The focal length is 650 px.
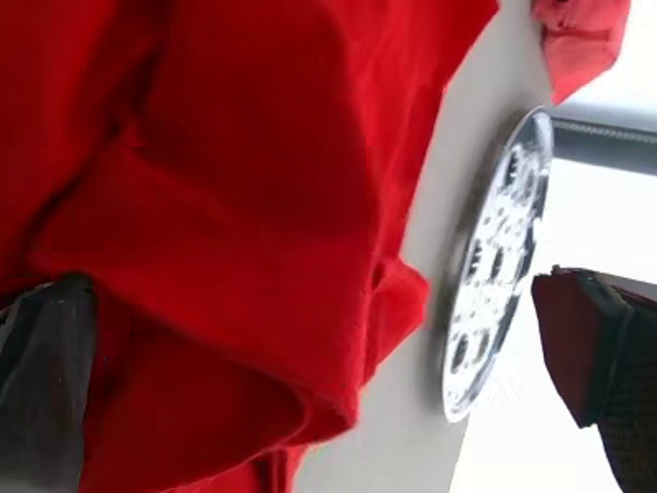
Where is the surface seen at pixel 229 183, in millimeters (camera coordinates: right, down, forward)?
(-16, -10, 102)

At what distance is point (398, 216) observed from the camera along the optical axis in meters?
0.24

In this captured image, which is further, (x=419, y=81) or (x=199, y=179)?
(x=419, y=81)

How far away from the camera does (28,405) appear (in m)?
0.07

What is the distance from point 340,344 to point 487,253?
29.8cm

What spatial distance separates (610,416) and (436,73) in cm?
16.3

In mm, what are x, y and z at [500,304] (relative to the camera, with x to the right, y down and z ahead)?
(117, 40, 457)

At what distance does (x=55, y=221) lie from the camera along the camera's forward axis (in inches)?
3.51

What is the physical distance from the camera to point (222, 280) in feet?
0.32

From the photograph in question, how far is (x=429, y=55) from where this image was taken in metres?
0.22

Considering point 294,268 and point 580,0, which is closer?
point 294,268

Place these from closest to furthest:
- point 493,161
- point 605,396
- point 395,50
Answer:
point 605,396 → point 395,50 → point 493,161

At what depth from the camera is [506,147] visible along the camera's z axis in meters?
0.36

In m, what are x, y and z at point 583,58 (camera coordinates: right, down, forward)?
(0.156, -0.115, 0.406)

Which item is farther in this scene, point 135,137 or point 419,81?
point 419,81

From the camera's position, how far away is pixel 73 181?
90 mm

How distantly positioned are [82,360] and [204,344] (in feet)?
0.06

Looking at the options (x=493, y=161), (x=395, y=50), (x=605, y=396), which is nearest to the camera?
(x=605, y=396)

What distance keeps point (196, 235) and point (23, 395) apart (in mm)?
39

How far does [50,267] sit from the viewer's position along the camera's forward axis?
88 mm

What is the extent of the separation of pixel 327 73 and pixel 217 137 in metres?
0.02

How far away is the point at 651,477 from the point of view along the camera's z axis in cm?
8.0

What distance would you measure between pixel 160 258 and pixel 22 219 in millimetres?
21
